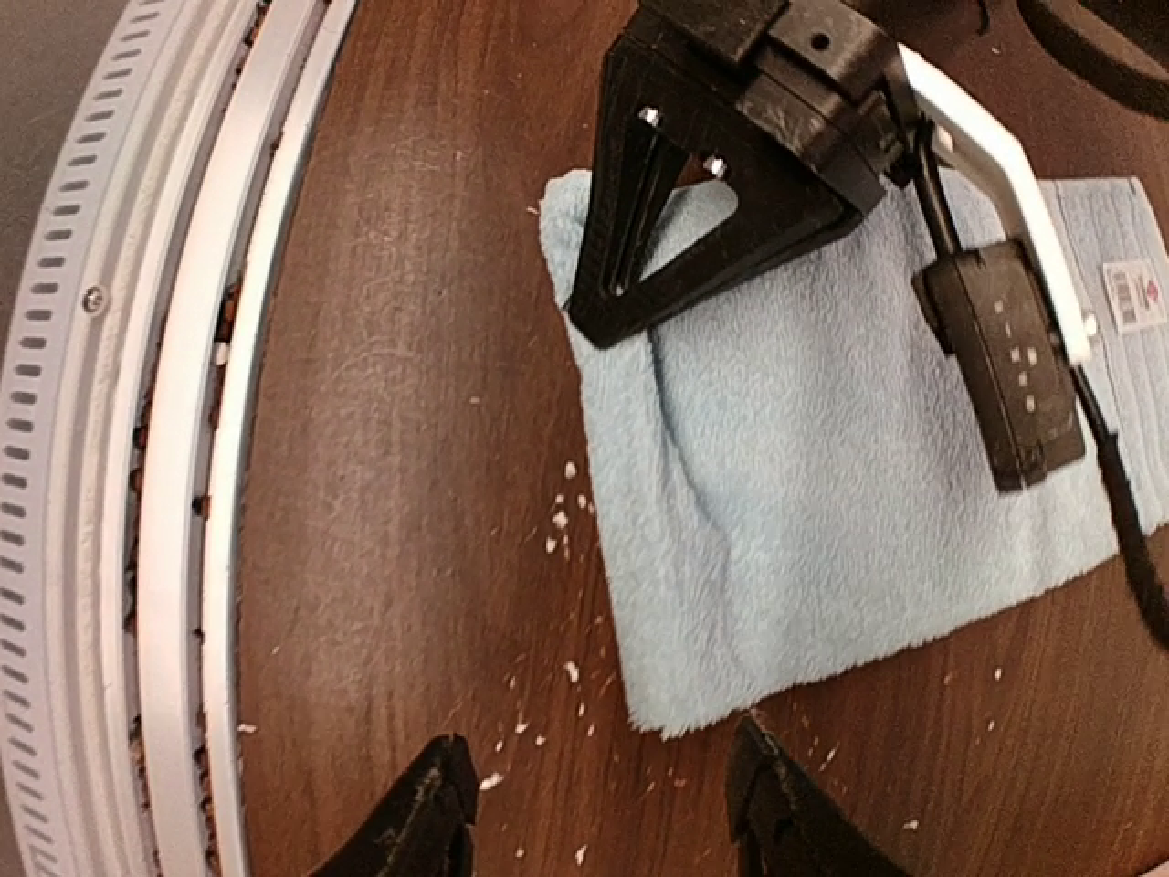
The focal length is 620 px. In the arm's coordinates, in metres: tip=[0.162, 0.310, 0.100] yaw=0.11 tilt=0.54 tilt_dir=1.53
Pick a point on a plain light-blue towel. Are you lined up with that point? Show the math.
Plain light-blue towel: pixel (806, 521)
Where the gripper would land: (575, 650)
Offset right in the picture ~ 0.070 m
Offset up in the picture ~ 0.038 m
Picture right, in the arm's axes = (cos(yaw), sin(yaw)) = (cos(0.11), sin(0.11)) = (0.994, 0.110)
Picture up, in the arm's axes = (-sin(yaw), cos(yaw)) = (-0.110, 0.994)
Move = offset right * picture right + offset up * picture up = 0.070 * (0.994, 0.110) + 0.038 * (-0.110, 0.994) = (0.065, 0.045) m
Goal = tip + move = (0.162, 0.310) + (0.065, 0.045) = (0.227, 0.355) m
Distance to move = sqrt(0.065**2 + 0.045**2) = 0.079 m
Lined up (within 0.02 m)? 0.079 >= 0.02, so no
